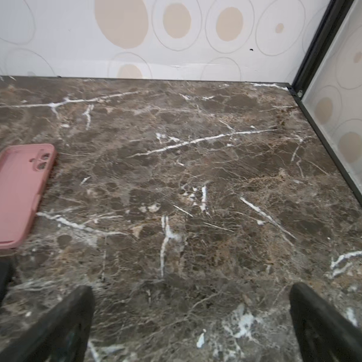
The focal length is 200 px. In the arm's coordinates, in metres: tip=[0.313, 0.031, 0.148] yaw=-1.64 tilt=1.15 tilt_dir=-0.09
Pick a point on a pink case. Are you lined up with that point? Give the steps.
Pink case: at (5, 197)
Where the gripper would land if lowered straight down: (183, 326)
Offset right in the image ≈ -0.238 m
Offset up in the image ≈ 0.133 m
Image right, in the arm's axes = (cos(yaw), sin(yaw)) = (cos(-1.64), sin(-1.64)) = (-0.069, -0.998)
Image up, in the arm's axes = (-sin(yaw), cos(yaw)) = (0.998, -0.069)
Move = offset right · image right + offset up · image up = -0.238 · (-0.069, -0.998) + 0.133 · (0.998, -0.069) = (0.149, 0.228) m
Target = tip + move = (0.313, 0.031) + (0.149, 0.228) = (0.462, 0.259) m
Length of the move = √(0.149² + 0.228²) = 0.272 m
Lined up (within 0.02 m)? 0.272 ≥ 0.02, so no
